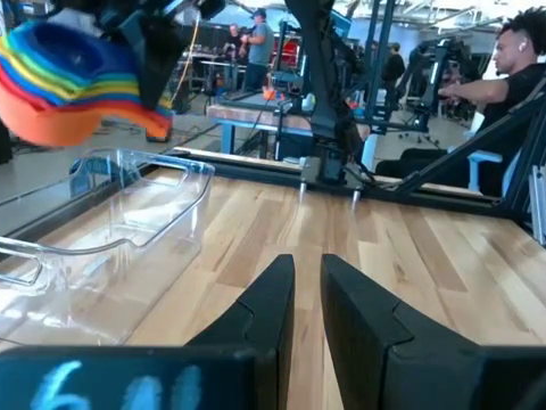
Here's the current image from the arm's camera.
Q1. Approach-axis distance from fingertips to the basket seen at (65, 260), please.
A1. ~0.13 meters

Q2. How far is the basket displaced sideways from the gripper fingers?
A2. 0.16 meters to the left

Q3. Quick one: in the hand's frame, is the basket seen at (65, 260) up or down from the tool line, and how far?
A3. 0.07 meters down

